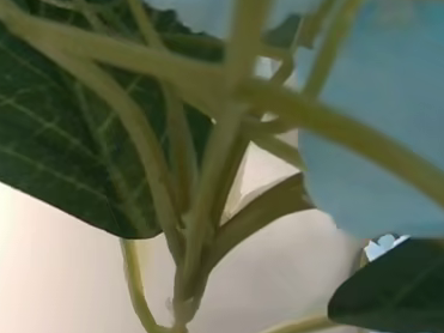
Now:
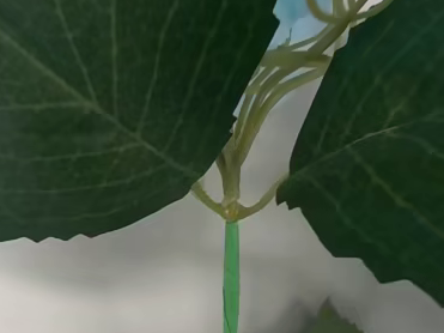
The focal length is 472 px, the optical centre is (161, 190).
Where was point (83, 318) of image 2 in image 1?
[271, 167]
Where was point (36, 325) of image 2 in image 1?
[244, 169]
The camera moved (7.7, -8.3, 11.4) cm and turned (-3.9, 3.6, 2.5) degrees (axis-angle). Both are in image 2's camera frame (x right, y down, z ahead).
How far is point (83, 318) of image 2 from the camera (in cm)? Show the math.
Match in image 1: (271, 167)
Lens distortion: small
Corrected for the turn = (271, 167) rotated by (3.9, -3.6, -2.5) degrees = (239, 131)
Disparity in y = 131 - 318 = -187 px
Pixels from centre = 131 - 190 = -59 px
Depth = (focal length * move down - pixels from centre * move ahead) / disparity = (472 * (-8.3) - (-59) * 11.4) / (-187) = (-3917.6 - (-672.6)) / (-187) = -3245 / (-187) = 17.4 cm
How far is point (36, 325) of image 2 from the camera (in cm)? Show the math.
Match in image 1: (244, 169)
Lens distortion: small
Corrected for the turn = (244, 169) rotated by (3.9, -3.6, -2.5) degrees = (212, 134)
Disparity in y = 134 - 325 = -191 px
Pixels from centre = 134 - 190 = -56 px
Depth = (focal length * move down - pixels from centre * move ahead) / disparity = (472 * (-8.3) - (-56) * 11.4) / (-191) = (-3917.6 - (-638.4)) / (-191) = -3279.2 / (-191) = 17.2 cm
